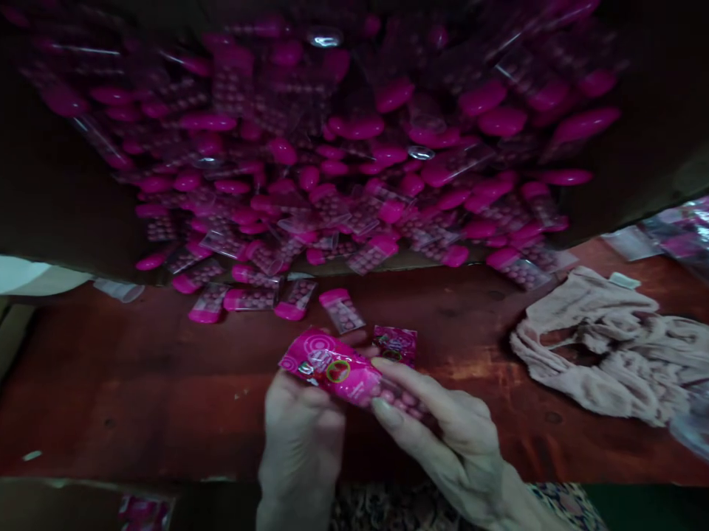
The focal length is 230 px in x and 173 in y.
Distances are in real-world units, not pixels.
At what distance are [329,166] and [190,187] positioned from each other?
0.564 feet

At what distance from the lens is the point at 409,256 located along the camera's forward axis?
31.7cm

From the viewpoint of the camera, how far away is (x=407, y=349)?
27.3 cm

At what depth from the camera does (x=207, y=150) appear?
0.234 metres

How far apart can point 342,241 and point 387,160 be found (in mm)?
141

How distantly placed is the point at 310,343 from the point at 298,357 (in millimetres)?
18

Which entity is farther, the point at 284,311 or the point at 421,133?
the point at 284,311

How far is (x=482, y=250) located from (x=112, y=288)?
535 millimetres

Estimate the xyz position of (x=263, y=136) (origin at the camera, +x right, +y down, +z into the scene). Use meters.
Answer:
(-0.107, -0.201, 0.265)

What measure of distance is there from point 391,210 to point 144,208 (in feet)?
1.086

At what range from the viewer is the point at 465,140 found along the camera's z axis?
0.864 feet

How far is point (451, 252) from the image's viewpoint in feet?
0.990

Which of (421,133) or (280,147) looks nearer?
(421,133)

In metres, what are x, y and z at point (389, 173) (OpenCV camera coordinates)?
(0.044, -0.157, 0.298)

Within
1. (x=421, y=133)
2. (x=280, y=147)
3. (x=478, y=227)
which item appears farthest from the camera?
(x=478, y=227)

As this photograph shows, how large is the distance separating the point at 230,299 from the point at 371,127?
0.325 meters

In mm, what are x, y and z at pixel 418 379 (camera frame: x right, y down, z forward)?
(40, 96, 151)

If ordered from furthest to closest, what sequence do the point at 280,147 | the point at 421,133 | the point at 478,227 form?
the point at 478,227, the point at 280,147, the point at 421,133

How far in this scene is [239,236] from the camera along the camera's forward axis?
1.125 ft

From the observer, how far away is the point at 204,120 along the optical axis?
0.783 feet

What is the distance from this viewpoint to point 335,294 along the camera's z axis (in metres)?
0.298

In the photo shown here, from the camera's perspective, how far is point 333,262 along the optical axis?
1.047 feet
